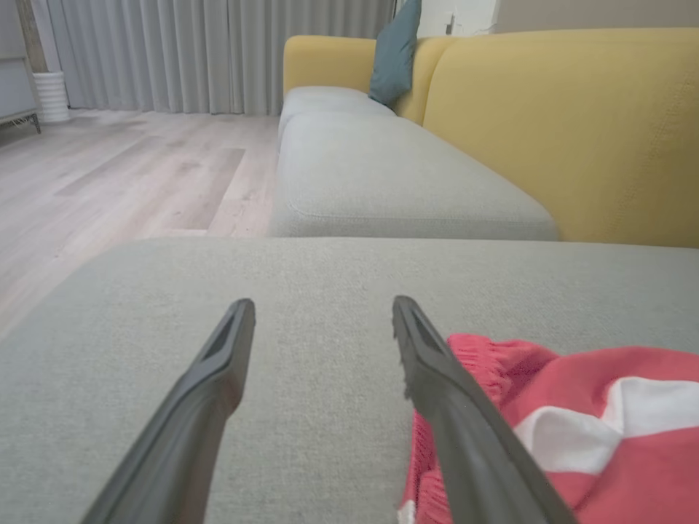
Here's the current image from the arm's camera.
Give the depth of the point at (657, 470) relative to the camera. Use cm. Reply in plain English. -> Estimated at 18.8 cm.
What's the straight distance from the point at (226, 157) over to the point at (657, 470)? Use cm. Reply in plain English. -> My estimate is 225.3 cm.
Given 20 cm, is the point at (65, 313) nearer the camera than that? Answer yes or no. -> no
